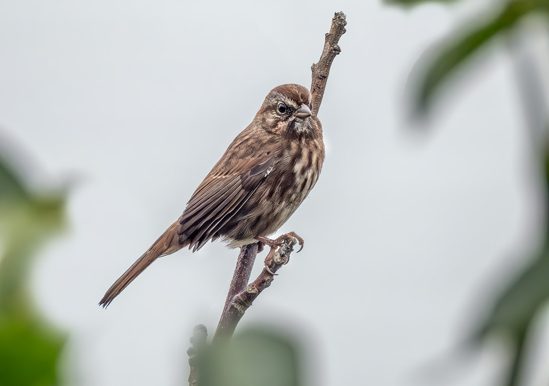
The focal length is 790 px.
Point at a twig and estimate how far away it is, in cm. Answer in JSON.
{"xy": [251, 290], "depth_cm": 34.8}
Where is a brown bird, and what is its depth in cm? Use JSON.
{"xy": [247, 183], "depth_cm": 43.4}
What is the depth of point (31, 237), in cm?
19.4
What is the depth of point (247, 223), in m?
0.440
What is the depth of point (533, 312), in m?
0.188
